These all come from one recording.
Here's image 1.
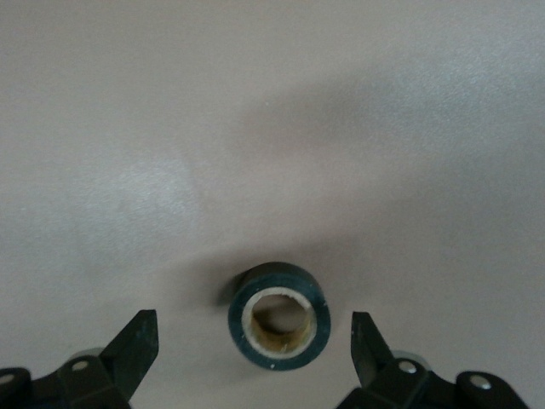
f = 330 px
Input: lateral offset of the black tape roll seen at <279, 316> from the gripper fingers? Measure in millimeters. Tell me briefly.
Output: Looks like 13 millimeters to the right.
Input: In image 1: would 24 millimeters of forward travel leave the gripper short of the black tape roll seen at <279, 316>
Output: no
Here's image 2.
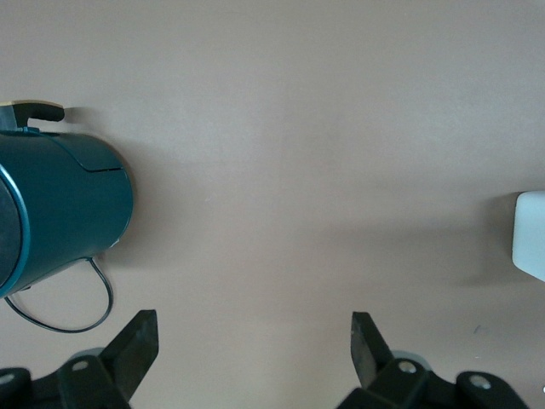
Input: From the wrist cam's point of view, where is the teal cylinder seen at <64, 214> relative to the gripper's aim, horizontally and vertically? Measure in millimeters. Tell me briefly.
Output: 257 millimeters to the left and 32 millimeters up, roughly.
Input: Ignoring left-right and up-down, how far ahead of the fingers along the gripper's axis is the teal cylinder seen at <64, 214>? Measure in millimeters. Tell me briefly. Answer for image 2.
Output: 253 millimeters or so.
